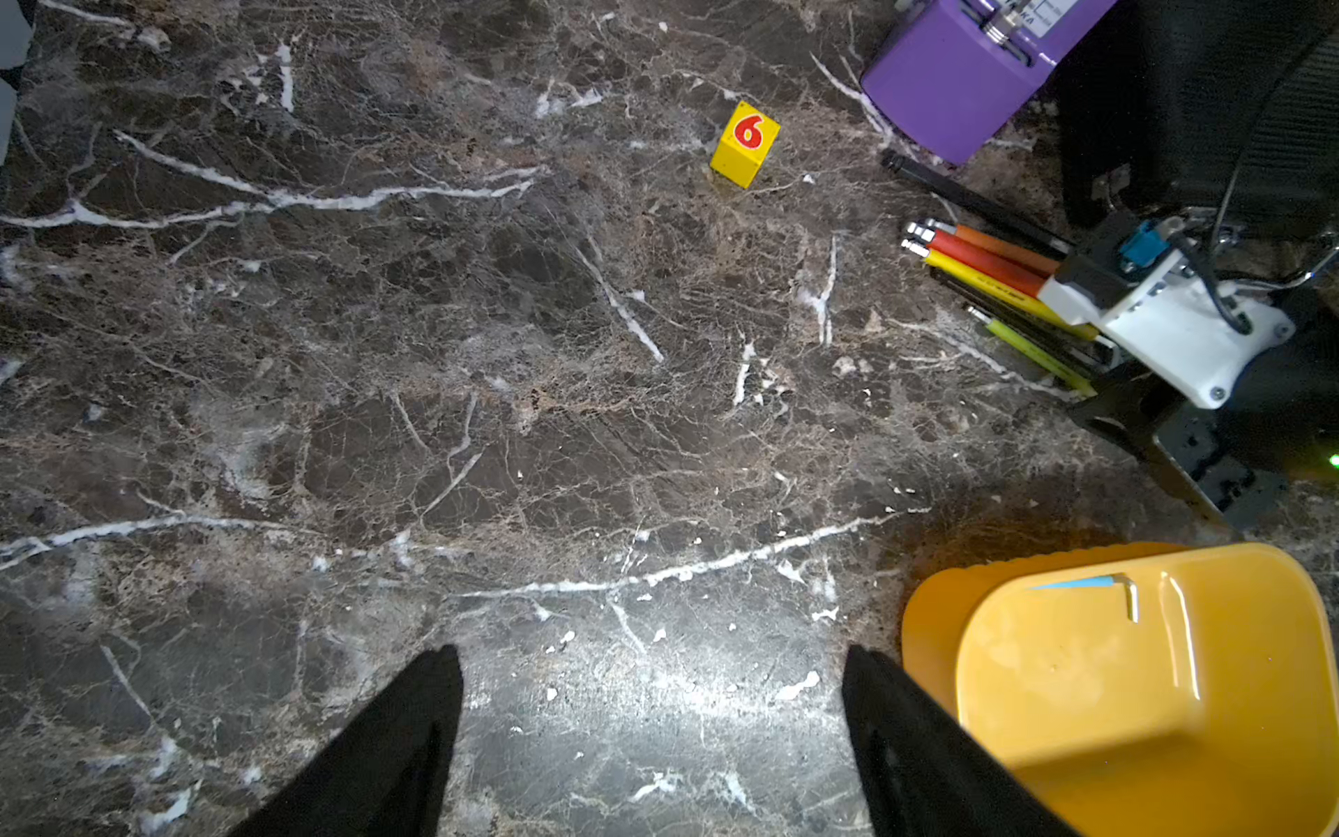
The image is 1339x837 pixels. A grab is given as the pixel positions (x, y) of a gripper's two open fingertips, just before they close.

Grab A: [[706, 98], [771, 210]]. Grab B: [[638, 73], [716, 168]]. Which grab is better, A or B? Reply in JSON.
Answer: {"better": "A", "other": "finger_hits_object"}

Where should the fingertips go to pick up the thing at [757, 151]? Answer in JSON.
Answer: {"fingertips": [[706, 133], [773, 176]]}

